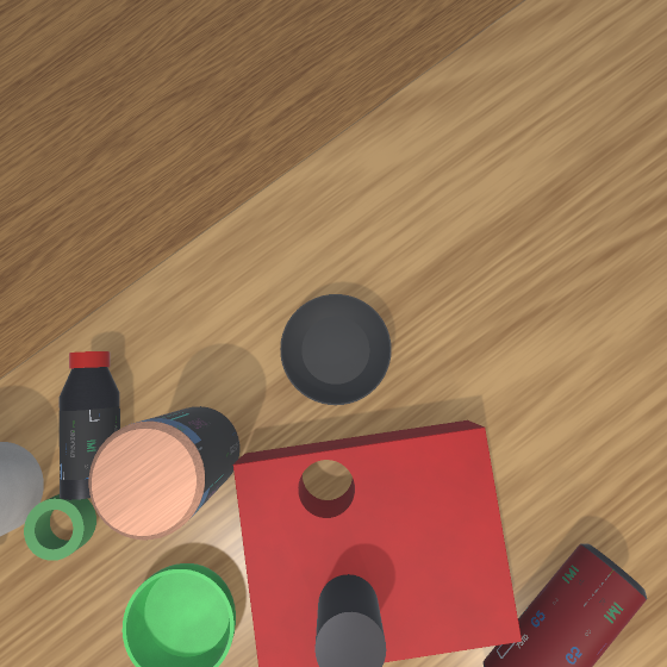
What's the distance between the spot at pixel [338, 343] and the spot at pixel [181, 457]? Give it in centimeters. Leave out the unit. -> 16.3
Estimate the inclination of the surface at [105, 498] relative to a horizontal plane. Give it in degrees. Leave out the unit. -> 0
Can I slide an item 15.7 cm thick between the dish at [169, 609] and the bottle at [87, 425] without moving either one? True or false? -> False.
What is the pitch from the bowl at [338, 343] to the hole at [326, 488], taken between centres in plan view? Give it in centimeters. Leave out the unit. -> 10.9
